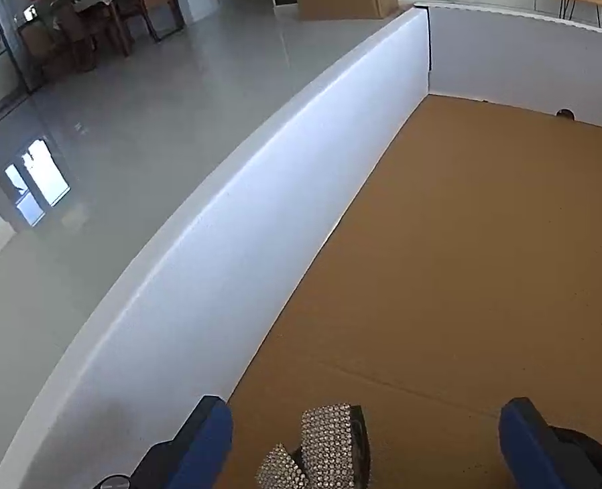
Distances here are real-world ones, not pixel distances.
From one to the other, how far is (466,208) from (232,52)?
112.48 inches

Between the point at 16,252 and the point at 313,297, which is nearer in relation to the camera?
the point at 313,297

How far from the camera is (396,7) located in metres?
2.605

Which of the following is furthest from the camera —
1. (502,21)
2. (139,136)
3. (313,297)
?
(139,136)

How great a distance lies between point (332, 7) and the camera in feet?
8.684

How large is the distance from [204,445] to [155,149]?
2.044m

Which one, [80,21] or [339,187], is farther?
[80,21]

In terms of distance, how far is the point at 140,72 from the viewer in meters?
3.069

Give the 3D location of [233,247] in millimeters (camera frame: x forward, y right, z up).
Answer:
(208, -34, -1)

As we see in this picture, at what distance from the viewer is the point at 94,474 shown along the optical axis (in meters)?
0.137

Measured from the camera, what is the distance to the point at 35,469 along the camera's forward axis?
0.363 ft

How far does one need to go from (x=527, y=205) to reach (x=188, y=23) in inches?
182.03

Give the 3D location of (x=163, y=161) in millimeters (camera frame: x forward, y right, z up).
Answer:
(1818, -639, 389)

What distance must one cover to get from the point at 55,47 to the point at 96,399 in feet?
17.314

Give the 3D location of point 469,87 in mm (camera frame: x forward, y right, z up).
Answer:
(387, 169, 170)

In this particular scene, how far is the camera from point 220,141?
180.5cm

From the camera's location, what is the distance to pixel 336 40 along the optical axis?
2.416m

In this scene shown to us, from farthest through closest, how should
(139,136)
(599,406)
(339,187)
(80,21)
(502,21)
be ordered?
1. (80,21)
2. (139,136)
3. (502,21)
4. (339,187)
5. (599,406)

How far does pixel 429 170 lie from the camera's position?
317mm

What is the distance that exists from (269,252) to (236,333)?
49 mm

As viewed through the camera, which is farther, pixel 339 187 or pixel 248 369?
pixel 339 187

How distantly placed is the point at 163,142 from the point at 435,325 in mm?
1988

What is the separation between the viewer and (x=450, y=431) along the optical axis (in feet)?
0.575
